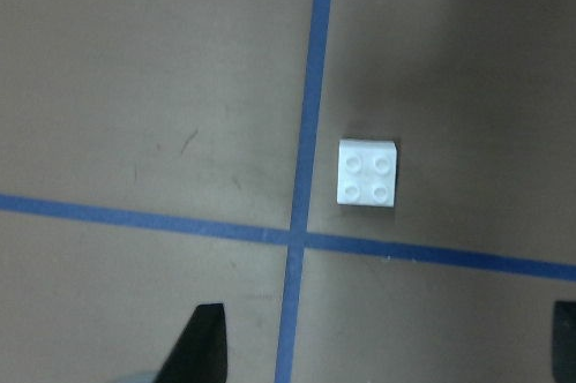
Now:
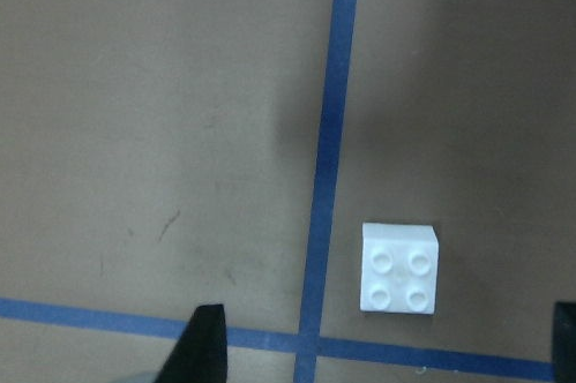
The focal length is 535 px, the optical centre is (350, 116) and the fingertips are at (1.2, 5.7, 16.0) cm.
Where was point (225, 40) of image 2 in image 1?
out of view
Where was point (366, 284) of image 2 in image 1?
[341, 182]
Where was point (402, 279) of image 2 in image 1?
[368, 178]
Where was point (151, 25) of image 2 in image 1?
out of view
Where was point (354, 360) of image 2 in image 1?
[334, 251]
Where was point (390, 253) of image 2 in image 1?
[359, 157]
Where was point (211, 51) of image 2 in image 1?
[223, 1]
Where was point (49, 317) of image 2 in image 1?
[92, 217]
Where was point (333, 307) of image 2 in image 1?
[317, 207]
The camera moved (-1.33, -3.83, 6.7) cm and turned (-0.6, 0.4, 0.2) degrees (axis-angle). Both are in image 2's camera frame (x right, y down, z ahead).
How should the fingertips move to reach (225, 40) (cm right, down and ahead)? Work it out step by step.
Same point in image 1: out of view, so can't triangulate
Depth ≈ 23.0 cm
Right of the camera = (x − centre x) × depth ÷ focal length = (225 − 350) × 23.0 ÷ 535 = -5.4 cm
Down from the camera = (y − centre y) × depth ÷ focal length = (40 − 116) × 23.0 ÷ 535 = -3.3 cm
Offset = (right, down, depth) − fingertips = (-5.4, -3.3, 23.0) − (1.2, 5.7, 16.0) = (-6.6, -9.0, 7.0) cm
Between the fingers? no
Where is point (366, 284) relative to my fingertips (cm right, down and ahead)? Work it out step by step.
Same point in image 1: (341, 182)
Lens distortion: small
With the camera's turn undone = (341, 182) rotated by (0.6, -0.4, -0.2) degrees = (337, 176)
Disparity in y = 176 − 284 = -108 px
Pixels from centre = 176 − 116 = 60 px
Depth = (focal length × move down − pixels from centre × move ahead) ÷ disparity = (535 × (-3.83) − 60 × 6.7) ÷ (-108) = (-2049.05 − 402) ÷ (-108) = -2451.05 ÷ (-108) = 22.7 cm
Right of the camera = (x − centre x) × depth ÷ focal length = (366 − 350) × 22.7 ÷ 535 = 0.7 cm
Down from the camera = (y − centre y) × depth ÷ focal length = (284 − 116) × 22.7 ÷ 535 = 7.1 cm
Offset = (right, down, depth) − fingertips = (0.7, 7.1, 22.7) − (1.2, 5.7, 16.0) = (-0.5, 1.4, 6.7) cm
Between the fingers? no
